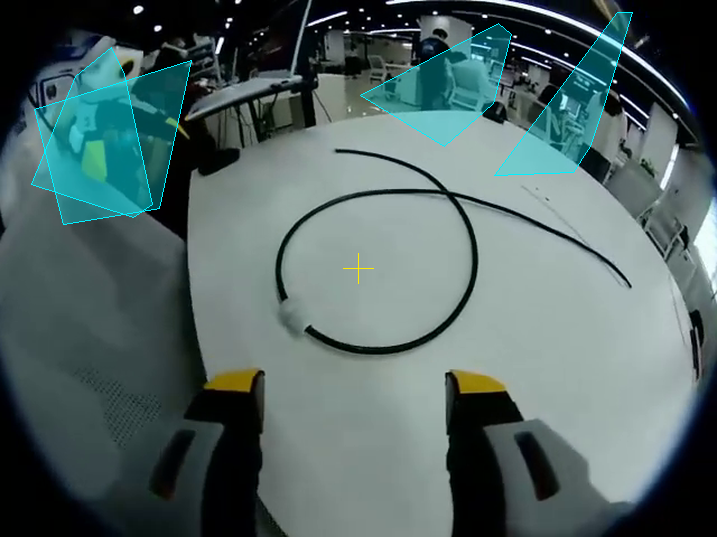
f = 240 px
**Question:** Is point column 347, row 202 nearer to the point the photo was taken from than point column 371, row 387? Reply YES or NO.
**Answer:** NO

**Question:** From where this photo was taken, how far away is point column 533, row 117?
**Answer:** 139.5 cm

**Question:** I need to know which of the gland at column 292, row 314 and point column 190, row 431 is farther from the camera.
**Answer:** The gland at column 292, row 314

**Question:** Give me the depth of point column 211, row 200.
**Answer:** 33.6 cm

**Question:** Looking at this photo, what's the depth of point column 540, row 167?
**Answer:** 45.0 cm

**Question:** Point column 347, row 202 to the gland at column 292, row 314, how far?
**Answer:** 18.1 cm

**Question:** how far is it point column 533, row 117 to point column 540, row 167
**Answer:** 190.4 cm

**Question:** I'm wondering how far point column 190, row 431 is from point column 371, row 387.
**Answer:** 14.6 cm

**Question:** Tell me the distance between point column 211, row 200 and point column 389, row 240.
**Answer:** 30.8 cm

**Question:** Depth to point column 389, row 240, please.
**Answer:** 27.0 cm

